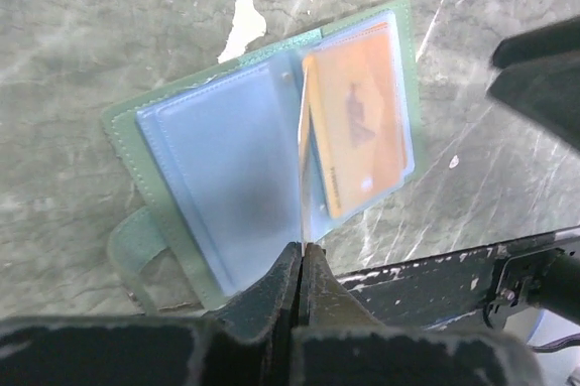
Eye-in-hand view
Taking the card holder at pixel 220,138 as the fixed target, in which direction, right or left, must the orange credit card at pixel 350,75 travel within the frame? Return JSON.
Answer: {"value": "left"}
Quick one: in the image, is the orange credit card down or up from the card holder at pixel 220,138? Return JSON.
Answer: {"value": "up"}
